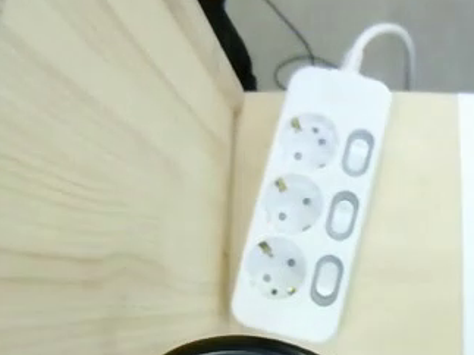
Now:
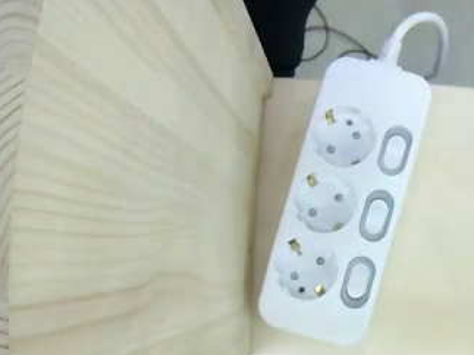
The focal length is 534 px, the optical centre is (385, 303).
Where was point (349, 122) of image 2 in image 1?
[315, 130]
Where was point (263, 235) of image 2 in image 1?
[236, 240]
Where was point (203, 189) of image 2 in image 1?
[168, 186]
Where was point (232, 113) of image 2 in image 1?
[199, 120]
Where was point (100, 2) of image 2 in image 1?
[60, 1]
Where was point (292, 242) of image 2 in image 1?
[263, 244]
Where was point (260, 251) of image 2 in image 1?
[234, 256]
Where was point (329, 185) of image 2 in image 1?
[297, 190]
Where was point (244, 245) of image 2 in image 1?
[217, 250]
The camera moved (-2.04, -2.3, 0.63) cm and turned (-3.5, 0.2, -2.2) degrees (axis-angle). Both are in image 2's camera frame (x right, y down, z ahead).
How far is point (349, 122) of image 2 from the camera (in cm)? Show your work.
Match in image 1: (315, 130)
Lens distortion: too large to triangulate
Depth by eye ≈ 31.6 cm
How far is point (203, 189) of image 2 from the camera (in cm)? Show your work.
Match in image 1: (168, 186)
Lens distortion: too large to triangulate
Depth by eye ≈ 22.3 cm
